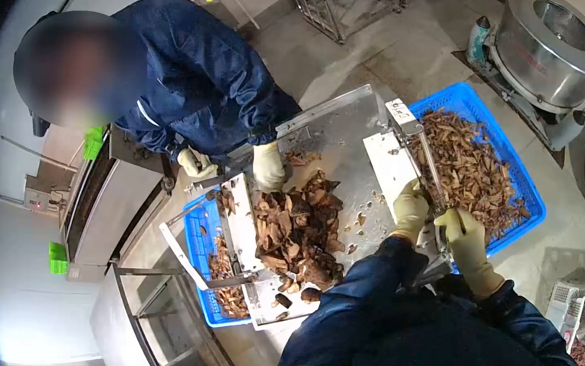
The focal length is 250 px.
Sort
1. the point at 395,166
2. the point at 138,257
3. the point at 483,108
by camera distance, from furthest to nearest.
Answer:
the point at 138,257 > the point at 483,108 > the point at 395,166

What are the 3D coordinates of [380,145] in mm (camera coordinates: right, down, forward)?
(240, -105, 656)

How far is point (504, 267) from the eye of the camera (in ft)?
3.404

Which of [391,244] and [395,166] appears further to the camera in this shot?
[395,166]

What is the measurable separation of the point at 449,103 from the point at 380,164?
511mm

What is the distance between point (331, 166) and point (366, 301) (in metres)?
0.451

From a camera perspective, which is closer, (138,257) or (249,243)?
(249,243)

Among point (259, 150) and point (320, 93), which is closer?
point (259, 150)

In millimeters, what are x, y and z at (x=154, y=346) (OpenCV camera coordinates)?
(-1877, 1946, 2296)

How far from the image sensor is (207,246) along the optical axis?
3.992 ft

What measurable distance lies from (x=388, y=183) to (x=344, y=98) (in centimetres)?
32.0

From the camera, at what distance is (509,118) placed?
3.564 ft

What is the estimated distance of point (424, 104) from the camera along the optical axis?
0.861 meters

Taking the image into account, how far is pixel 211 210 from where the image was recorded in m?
1.311

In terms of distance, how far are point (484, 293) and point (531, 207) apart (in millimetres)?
616

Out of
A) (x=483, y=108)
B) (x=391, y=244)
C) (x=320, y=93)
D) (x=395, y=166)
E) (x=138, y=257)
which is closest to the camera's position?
(x=391, y=244)

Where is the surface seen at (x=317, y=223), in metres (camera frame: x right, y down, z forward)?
(0.064, 0.106, 0.652)

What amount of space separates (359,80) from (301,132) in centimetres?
120.6

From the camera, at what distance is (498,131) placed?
26.28 inches

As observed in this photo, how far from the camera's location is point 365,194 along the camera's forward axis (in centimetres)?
66.0

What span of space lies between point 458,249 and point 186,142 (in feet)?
2.758

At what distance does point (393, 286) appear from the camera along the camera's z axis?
0.359m

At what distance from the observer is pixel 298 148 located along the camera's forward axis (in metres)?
0.794
